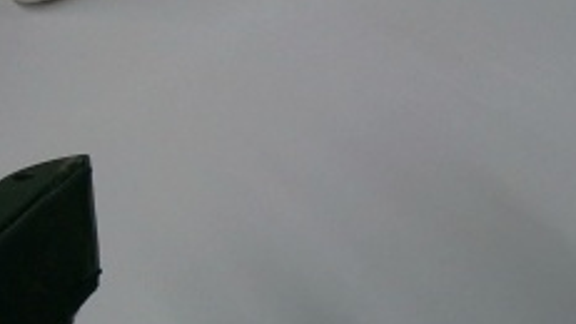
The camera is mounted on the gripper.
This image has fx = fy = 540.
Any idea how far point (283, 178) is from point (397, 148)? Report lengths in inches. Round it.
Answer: My estimate is 2 inches.
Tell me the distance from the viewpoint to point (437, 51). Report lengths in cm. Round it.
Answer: 25 centimetres, roughly.
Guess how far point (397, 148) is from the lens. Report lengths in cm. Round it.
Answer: I'd estimate 22 centimetres.
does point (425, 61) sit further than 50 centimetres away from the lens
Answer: nope
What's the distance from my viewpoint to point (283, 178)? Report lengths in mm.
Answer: Somewhere near 221 millimetres.
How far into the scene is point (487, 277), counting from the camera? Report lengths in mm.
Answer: That's 179 millimetres.
